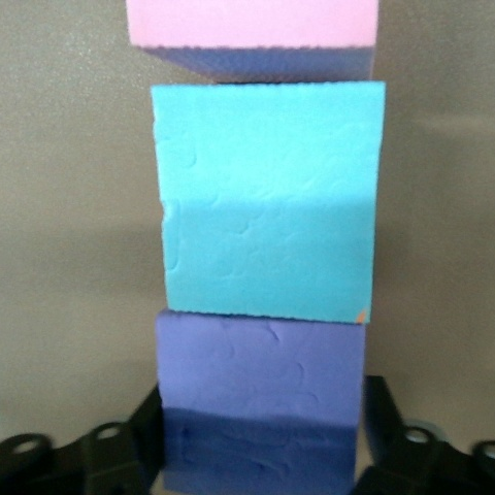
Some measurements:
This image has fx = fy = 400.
What horizontal-and-vertical displacement aligns the gripper with the purple block near [260, 392]? Report lengths in cm. Use a full sentence. To face the purple block near [260, 392] head-on, the hand should translate 0.1 centimetres to the left and 2.5 centimetres up.
sideways move needed to align with the pink block near [159, 23]? Report lengths in cm. Use a full sentence. I need to move sideways to line up with the pink block near [159, 23], and the move is 2.1 centimetres to the left.
Which vertical way does the arm shift, in its camera's picture, to aim straight at the light blue block near [269, 165]? Use a full sentence. In the wrist camera frame, the gripper points at the light blue block near [269, 165] by going up.
Depth of the pink block near [159, 23] from the viewer? Report lengths in cm. Use a full sentence. The pink block near [159, 23] is at a depth of 9.0 centimetres.
In this camera frame, is the pink block near [159, 23] above or below where the gripper is pointing, i.e. should it move up or down? Use a full sentence. To aim directly at the pink block near [159, 23], the end effector must shift, in its own camera frame, up.
